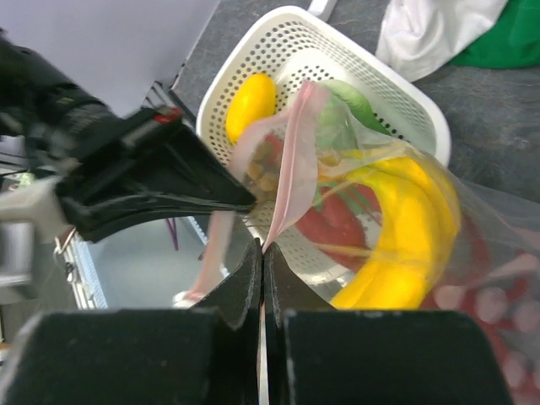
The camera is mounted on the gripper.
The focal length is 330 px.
Q: distance the spot at column 149, row 48 and the spot at column 384, row 29
(in cm) Format: JSON
A: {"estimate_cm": 53.6}
Q: Now find how far the spot at column 405, row 32 is from the spot at column 353, row 83. (in cm) Format: JSON
A: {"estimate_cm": 9.5}
Q: how far away is the spot at column 432, row 240 from the camera in this shot
(in cm) Format: JSON
A: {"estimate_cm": 20.7}
Q: What is the distance between the camera and the spot at column 244, row 387? (in cm) Format: JSON
A: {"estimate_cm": 6.1}
Q: how far is the spot at column 145, row 207 from the spot at column 244, row 387 in real life
(in cm) Format: JSON
A: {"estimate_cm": 19.0}
Q: Of the two, the spot at column 145, row 207 and the spot at column 405, row 32, which is closest to the camera? Format: JSON
A: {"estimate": "spot at column 145, row 207"}
Q: What's the depth of the spot at column 384, row 29 in this frame? (in cm) Format: JSON
A: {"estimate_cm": 43.1}
